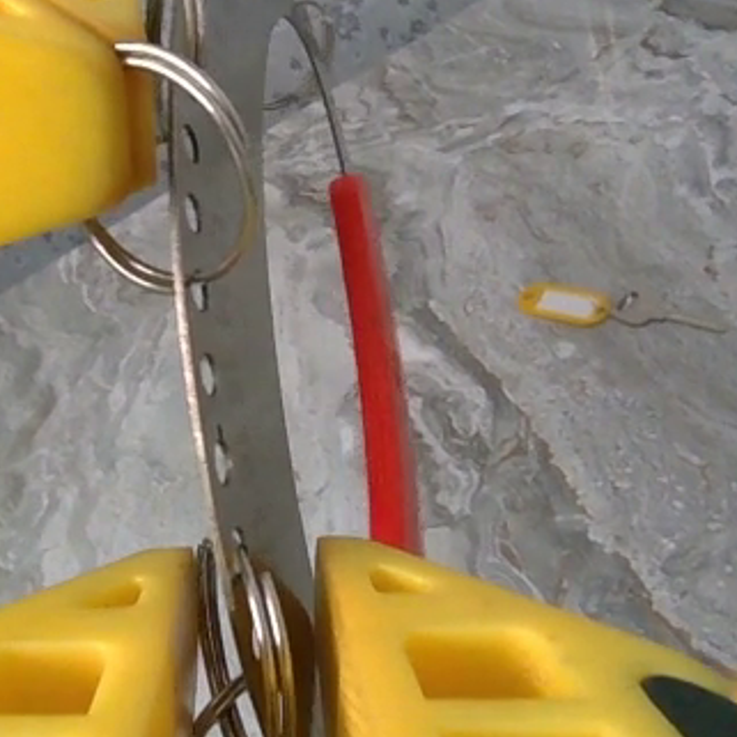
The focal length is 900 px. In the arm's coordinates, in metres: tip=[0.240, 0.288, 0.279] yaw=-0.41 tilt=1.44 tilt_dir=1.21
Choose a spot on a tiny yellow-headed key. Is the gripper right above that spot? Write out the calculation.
Tiny yellow-headed key: at (561, 301)
Going straight down, the gripper lands at: (256, 586)
Error right in the picture ~ 0.079 m
Error up in the picture ~ 0.312 m
Picture right, in the arm's axes = (cos(yaw), sin(yaw)) = (cos(-0.41), sin(-0.41)) = (0.917, -0.399)
Picture up, in the arm's axes = (-sin(yaw), cos(yaw)) = (0.399, 0.917)
Move = error right * picture right + error up * picture up = 0.079 * (0.917, -0.399) + 0.312 * (0.399, 0.917) = (0.197, 0.255) m
New position = tip + move = (0.240, 0.288) + (0.197, 0.255) = (0.437, 0.543) m
Length of the move = sqrt(0.197**2 + 0.255**2) = 0.322 m
Lined up (within 0.02 m)? 0.322 >= 0.02, so no
